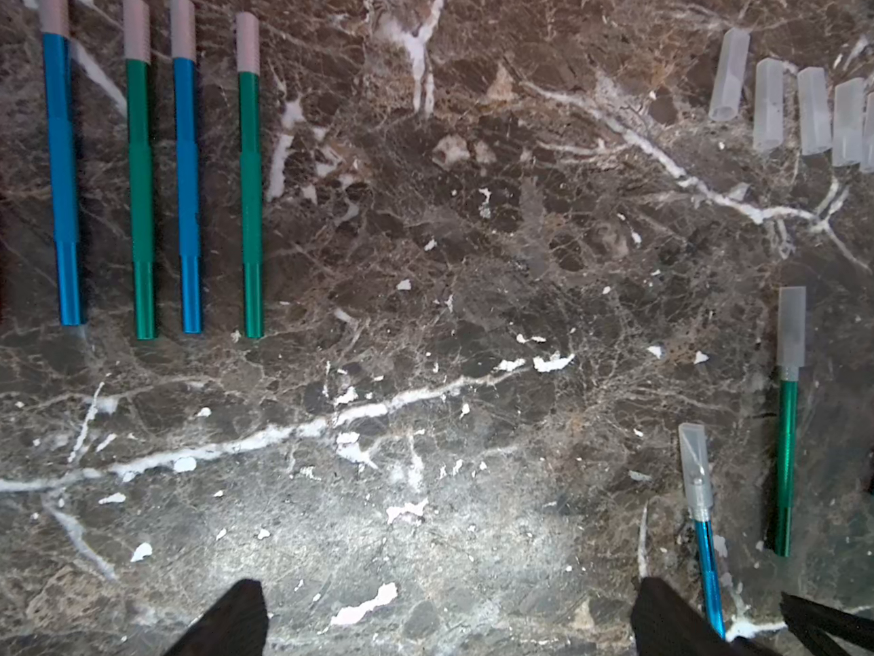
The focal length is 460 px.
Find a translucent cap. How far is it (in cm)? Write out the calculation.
Position in the image: (695, 459)
Opposite edges: (690, 424), (702, 521)
Span in pixels = sqrt((702 - 690)**2 + (521 - 424)**2) = 98 px
Physical span ~ 4.9 cm
Distance = focal length * physical span / span in pixels = 460 * 4.9 / 98 = 23.0 cm
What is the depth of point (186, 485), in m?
0.184
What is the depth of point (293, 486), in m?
0.195
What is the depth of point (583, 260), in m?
0.221
